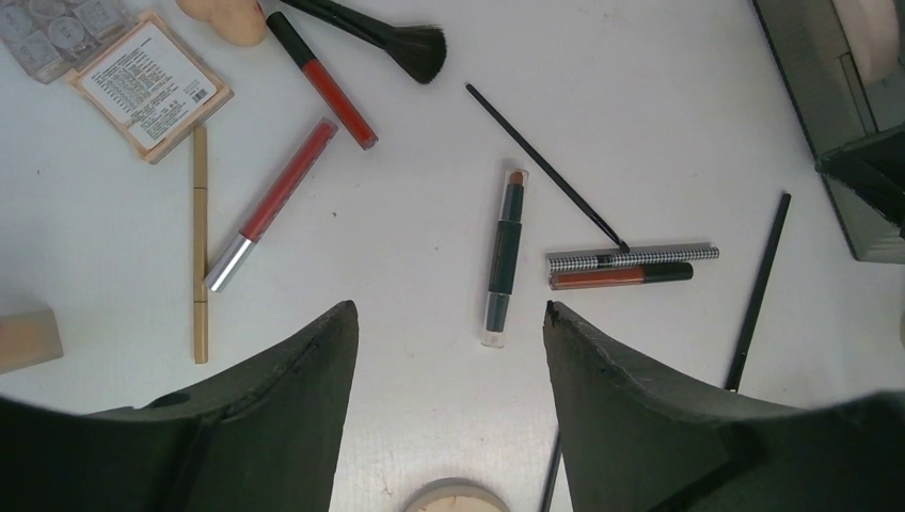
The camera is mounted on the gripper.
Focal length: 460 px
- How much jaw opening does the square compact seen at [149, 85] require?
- Maybe 7.1 cm.
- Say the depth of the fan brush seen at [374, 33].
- I'd say 30.1 cm.
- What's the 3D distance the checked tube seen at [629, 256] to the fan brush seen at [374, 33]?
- The distance is about 23.1 cm.
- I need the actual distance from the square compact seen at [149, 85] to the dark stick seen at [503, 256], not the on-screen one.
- Just about 24.9 cm.
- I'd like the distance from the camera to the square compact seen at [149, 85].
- 28.4 cm or so.
